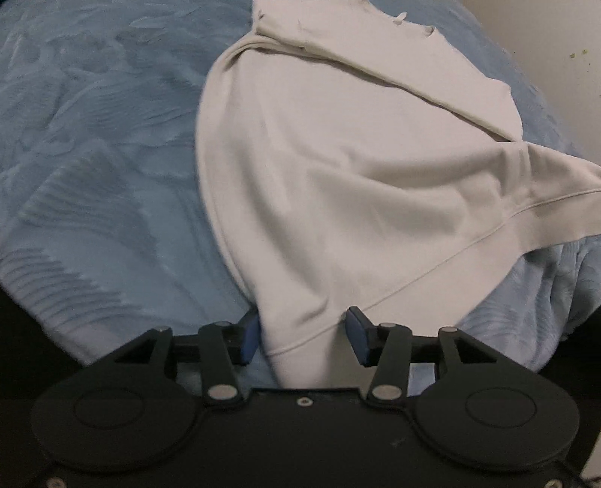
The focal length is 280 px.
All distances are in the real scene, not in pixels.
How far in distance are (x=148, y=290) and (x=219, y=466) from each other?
11.6 cm

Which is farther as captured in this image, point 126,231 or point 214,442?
point 126,231

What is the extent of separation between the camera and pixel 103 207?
0.442 ft

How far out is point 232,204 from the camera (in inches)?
6.24

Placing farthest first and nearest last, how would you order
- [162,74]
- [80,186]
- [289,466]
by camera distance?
[162,74] > [80,186] > [289,466]

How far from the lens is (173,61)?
0.18 m

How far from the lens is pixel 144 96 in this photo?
0.528 feet

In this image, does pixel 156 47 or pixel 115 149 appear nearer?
pixel 115 149

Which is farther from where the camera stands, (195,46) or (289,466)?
(195,46)

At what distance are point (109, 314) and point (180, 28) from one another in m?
0.28

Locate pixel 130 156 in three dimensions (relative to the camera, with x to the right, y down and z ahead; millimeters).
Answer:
(-115, -61, 148)

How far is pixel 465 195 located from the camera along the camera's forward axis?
0.19m

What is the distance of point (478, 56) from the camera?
0.40 m

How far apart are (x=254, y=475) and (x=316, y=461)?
0.01 metres

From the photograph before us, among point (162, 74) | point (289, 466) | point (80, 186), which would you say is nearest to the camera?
point (289, 466)

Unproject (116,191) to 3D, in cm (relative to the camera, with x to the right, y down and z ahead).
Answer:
(-11.7, -3.6, 14.0)

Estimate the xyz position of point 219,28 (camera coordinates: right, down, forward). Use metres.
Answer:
(-0.093, -0.231, 0.214)

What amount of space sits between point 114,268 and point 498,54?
86.4 cm

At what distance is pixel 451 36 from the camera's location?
390 mm

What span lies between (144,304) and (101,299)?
0.03 metres

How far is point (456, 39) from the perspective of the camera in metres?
0.39

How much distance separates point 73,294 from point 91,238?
34mm

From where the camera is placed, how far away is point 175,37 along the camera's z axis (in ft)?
0.63
